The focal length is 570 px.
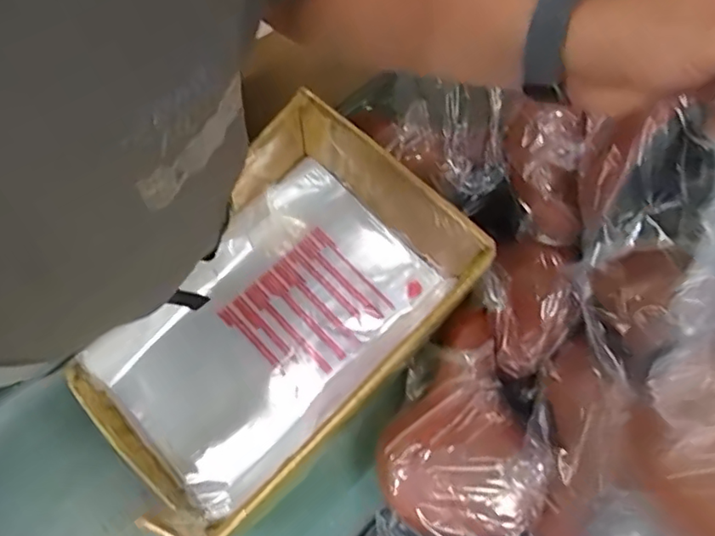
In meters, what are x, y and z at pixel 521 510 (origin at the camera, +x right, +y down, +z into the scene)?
(0.174, 0.255, 0.607)

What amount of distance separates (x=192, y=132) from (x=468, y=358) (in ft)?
1.403

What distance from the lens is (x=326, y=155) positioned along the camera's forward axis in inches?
28.71

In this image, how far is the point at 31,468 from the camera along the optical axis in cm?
70.9

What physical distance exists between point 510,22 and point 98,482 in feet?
2.305

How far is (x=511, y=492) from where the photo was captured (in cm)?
60.4

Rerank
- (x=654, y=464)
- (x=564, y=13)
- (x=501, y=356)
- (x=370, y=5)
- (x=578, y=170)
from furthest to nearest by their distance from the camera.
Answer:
(x=501, y=356)
(x=578, y=170)
(x=370, y=5)
(x=654, y=464)
(x=564, y=13)

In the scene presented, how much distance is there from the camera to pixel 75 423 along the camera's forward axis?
0.738 m

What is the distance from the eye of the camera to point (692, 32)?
259 mm

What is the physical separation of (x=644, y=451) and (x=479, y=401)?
0.311 metres

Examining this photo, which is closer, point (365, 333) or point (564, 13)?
point (564, 13)

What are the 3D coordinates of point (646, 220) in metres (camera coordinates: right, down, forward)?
(0.272, -0.045, 0.525)

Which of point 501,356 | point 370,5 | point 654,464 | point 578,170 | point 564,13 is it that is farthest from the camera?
point 501,356

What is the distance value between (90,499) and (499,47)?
0.696 metres

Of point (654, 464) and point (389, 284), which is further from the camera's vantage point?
point (389, 284)

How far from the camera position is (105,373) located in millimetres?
697

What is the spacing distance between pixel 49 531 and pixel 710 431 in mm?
709

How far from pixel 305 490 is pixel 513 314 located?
0.355 m

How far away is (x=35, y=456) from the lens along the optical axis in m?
0.714

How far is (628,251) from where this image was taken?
561mm

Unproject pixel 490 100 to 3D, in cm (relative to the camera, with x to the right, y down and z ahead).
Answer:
(15.3, -19.3, 64.0)

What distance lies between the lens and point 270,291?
2.459 feet

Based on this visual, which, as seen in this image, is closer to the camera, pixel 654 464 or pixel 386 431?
pixel 654 464
